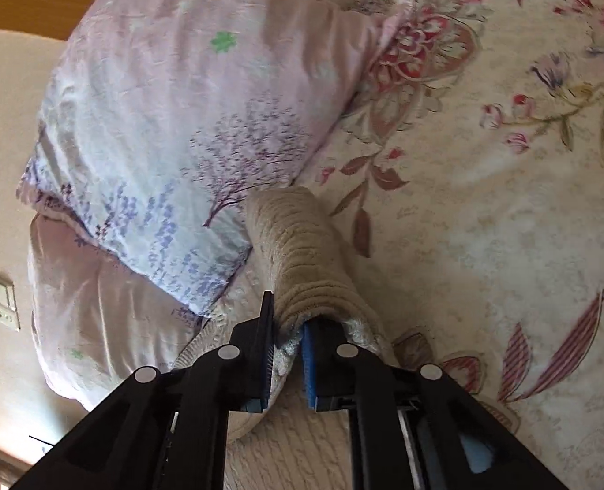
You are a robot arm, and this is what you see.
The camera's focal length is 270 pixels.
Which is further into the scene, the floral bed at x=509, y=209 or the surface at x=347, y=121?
The surface at x=347, y=121.
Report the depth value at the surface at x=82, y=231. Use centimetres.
29.4 centimetres.
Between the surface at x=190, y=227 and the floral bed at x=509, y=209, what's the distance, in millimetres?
262 millimetres.
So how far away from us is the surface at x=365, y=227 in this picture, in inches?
6.8 inches.
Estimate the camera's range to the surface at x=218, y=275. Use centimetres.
29.9 centimetres.
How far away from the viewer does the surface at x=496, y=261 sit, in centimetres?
9.6 centimetres.
